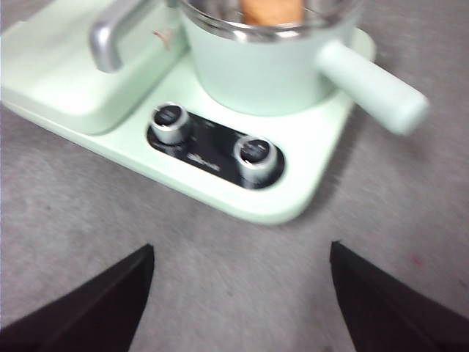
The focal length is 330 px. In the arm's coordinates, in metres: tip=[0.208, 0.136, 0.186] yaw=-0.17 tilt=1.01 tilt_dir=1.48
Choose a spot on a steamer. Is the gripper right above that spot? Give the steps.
Steamer: pixel (256, 70)
Going straight down, the gripper lands at: (266, 342)
Offset right in the picture ≈ 0.006 m, ignoring height (the point only appears left of the landing spot because of the viewpoint)
Offset up in the picture ≈ 0.176 m
Picture right, in the arm's axes = (cos(yaw), sin(yaw)) = (cos(-0.17), sin(-0.17)) = (0.986, -0.169)
Picture up, in the arm's axes = (-sin(yaw), cos(yaw)) = (0.169, 0.986)
Move = offset right * picture right + offset up * picture up = 0.006 * (0.986, -0.169) + 0.176 * (0.169, 0.986) = (0.036, 0.173) m
Target = tip + move = (0.208, 0.136) + (0.036, 0.173) = (0.244, 0.309) m
Distance to move = sqrt(0.036^2 + 0.173^2) = 0.177 m
Lined up (within 0.02 m)? 0.177 >= 0.02, so no
